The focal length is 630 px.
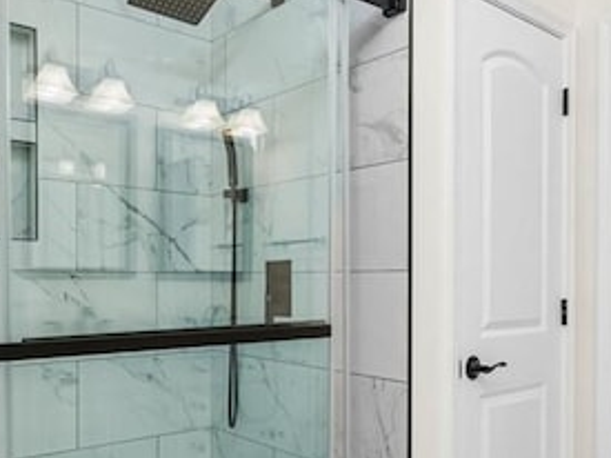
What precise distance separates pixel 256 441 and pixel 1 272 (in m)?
0.89

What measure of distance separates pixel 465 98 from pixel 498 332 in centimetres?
76

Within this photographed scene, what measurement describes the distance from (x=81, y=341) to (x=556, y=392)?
5.88ft

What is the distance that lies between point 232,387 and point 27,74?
928 mm

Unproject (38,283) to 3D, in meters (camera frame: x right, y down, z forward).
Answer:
(-0.52, 0.11, 1.22)

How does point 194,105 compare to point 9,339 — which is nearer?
point 9,339

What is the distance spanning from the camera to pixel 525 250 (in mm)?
2229

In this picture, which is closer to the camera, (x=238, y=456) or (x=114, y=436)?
(x=114, y=436)

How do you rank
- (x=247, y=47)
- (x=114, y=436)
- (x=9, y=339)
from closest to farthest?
(x=9, y=339), (x=114, y=436), (x=247, y=47)

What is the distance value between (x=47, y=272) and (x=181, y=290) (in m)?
0.34

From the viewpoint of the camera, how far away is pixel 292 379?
5.80 feet

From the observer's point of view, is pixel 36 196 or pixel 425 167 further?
pixel 425 167

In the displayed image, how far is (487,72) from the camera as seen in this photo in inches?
84.2

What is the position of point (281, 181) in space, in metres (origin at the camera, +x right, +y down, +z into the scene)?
(-0.07, -0.12, 1.75)

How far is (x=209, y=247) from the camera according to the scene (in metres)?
1.58

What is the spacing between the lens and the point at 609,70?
2445 mm

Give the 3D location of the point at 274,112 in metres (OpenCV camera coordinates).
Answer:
(-0.09, -0.31, 1.75)

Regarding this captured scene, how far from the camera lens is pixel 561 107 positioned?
2.44 meters

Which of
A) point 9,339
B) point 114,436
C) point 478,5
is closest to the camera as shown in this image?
point 9,339

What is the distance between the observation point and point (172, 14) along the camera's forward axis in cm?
155

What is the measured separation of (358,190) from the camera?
1984 mm

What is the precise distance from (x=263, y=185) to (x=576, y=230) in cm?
136

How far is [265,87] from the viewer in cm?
173
